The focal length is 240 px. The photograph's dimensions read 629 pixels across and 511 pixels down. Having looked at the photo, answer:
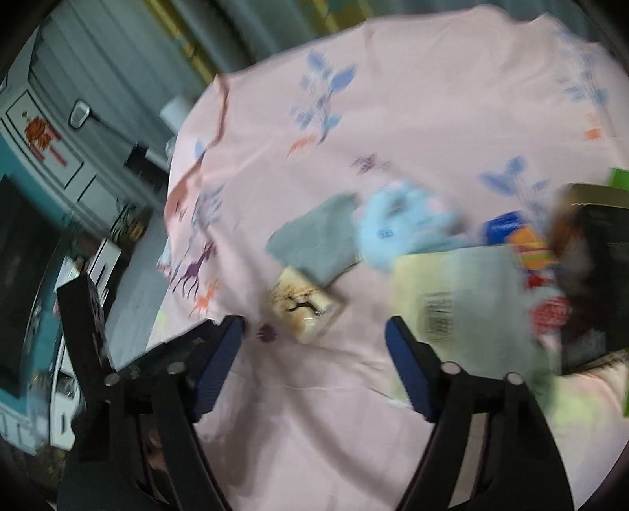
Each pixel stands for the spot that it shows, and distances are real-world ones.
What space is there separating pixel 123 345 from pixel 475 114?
6.777 feet

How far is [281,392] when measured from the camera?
218 millimetres

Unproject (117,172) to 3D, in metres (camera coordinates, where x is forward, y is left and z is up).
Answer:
(1.393, 1.629, 0.708)

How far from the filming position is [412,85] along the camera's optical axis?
323 mm

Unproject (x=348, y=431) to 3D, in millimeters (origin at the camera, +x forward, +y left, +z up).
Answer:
(172, -28, -152)

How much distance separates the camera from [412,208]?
0.19 metres

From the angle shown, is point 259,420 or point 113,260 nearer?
point 259,420

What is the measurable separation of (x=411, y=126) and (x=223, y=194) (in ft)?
1.31

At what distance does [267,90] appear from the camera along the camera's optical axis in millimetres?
452

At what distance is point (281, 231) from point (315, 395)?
0.20 meters

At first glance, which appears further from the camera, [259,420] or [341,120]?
[341,120]

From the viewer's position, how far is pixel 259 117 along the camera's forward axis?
497 mm

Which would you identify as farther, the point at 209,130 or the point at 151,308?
the point at 151,308

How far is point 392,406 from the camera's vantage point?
17.1cm

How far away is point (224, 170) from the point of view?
54.7 centimetres

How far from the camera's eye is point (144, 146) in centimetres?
89.7

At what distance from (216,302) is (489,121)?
20.33 inches

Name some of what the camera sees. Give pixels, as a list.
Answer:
- white cabinet [59,157]
